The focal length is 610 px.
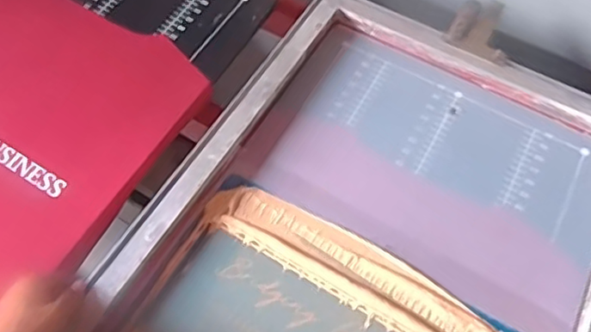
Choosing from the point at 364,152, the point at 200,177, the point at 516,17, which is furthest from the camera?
the point at 516,17

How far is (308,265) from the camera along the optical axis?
26.43 inches

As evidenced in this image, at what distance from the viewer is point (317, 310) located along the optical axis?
2.119 feet

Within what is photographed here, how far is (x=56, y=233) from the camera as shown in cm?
66.0

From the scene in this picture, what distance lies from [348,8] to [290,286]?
41.1 centimetres

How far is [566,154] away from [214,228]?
0.437 m

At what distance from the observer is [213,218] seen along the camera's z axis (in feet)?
2.238

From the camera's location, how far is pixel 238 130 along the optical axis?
716mm

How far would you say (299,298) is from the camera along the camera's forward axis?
25.65 inches

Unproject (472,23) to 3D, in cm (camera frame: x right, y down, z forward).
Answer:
(22.4, -18.6, 83.4)

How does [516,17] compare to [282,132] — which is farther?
[516,17]

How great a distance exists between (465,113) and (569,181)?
0.137m

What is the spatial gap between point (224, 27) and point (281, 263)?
357 mm

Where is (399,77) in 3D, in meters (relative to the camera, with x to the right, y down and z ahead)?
(0.132, -0.117, 0.835)

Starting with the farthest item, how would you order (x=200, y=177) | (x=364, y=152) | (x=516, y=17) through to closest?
(x=516, y=17) → (x=364, y=152) → (x=200, y=177)

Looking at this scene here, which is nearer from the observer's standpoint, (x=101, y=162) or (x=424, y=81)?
(x=101, y=162)

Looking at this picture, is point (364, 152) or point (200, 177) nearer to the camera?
point (200, 177)

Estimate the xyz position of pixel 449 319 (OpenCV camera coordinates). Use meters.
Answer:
(0.150, 0.153, 0.662)

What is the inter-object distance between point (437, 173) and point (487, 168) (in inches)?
2.40

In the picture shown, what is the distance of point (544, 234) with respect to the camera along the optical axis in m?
0.740

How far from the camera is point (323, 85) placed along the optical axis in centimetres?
81.8

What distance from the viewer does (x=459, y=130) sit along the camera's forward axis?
80.0cm

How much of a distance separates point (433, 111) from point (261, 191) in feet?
0.821
